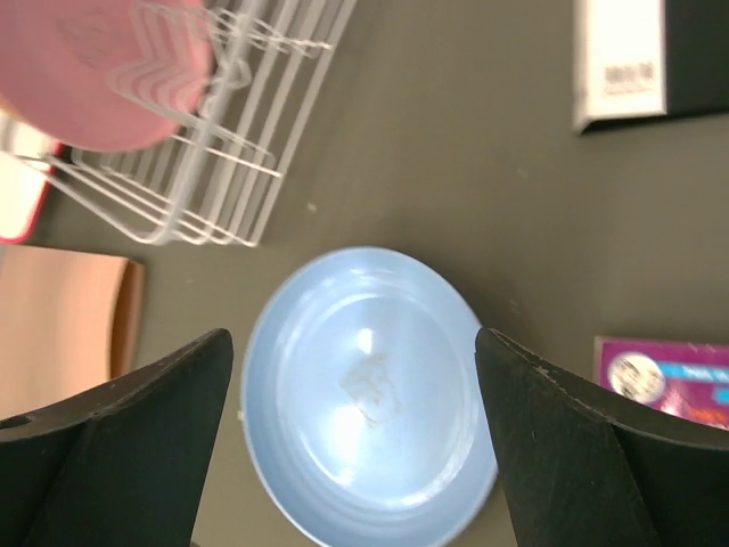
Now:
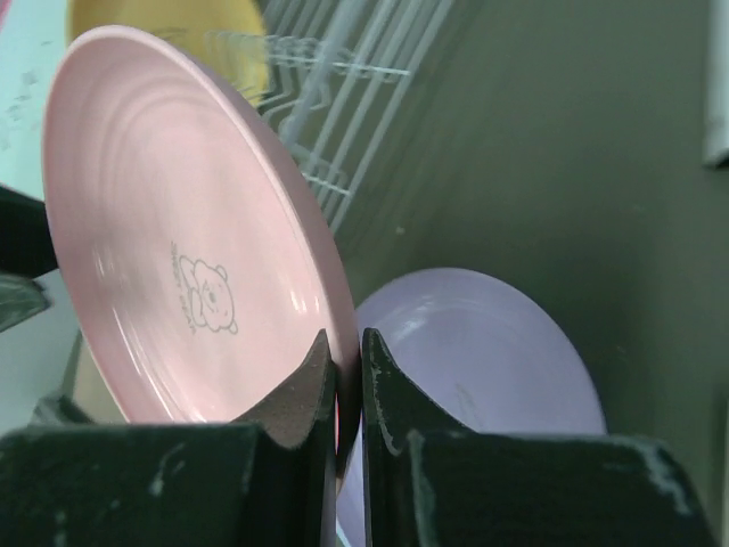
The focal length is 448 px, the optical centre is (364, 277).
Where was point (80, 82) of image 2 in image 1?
out of view
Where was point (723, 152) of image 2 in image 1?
[587, 118]
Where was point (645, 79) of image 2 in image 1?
[523, 53]
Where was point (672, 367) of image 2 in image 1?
[555, 315]
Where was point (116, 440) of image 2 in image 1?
on the gripper
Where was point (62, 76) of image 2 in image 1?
out of view
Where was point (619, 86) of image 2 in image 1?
[501, 60]
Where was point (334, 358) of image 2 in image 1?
moved
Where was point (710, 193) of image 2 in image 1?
[579, 157]
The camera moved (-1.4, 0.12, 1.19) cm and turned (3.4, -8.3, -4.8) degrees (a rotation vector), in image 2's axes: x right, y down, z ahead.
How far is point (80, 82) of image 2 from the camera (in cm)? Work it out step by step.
In image 1: out of view, so can't triangulate
Depth ≈ 17.1 cm
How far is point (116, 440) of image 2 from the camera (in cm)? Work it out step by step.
In image 1: it moves with the camera, so can't triangulate
Depth ≈ 3.4 cm
